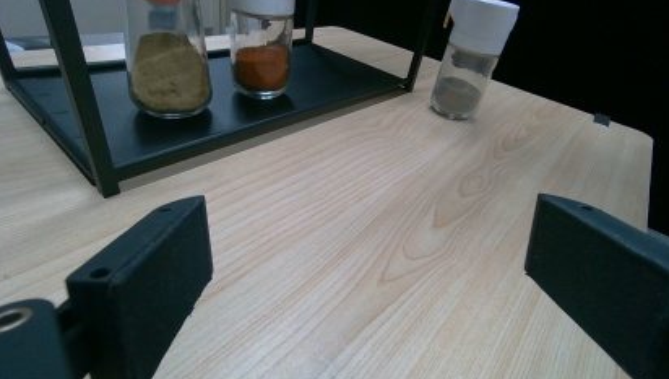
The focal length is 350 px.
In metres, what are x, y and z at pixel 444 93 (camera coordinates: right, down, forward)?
(0.141, -0.124, 0.456)

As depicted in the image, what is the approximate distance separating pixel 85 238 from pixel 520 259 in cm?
31.1

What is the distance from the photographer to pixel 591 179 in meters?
0.396

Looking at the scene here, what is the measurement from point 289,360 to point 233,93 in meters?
0.314

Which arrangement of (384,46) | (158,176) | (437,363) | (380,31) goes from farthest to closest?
(380,31) → (384,46) → (158,176) → (437,363)

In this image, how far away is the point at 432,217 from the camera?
0.299 m

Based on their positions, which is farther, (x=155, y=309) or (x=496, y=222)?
(x=496, y=222)

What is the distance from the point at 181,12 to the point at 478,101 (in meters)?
0.357

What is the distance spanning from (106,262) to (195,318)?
0.483 ft

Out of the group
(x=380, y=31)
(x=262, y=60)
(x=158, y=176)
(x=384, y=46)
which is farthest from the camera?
(x=380, y=31)

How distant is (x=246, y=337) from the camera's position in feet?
0.623

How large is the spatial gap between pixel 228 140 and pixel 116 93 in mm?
141

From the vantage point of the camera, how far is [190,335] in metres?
0.185

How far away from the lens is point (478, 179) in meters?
0.359

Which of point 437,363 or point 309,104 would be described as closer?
point 437,363

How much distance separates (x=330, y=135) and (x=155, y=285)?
329 mm

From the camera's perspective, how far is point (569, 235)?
0.087 m

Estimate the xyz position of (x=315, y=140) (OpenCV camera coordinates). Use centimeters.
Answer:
(-2.0, -5.1, 37.4)

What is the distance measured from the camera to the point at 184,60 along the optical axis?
313mm

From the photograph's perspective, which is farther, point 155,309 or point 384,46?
point 384,46

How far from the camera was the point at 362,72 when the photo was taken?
540mm

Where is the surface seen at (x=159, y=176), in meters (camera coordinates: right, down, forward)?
(-0.144, -0.011, 0.288)

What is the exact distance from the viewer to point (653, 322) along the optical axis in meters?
0.068
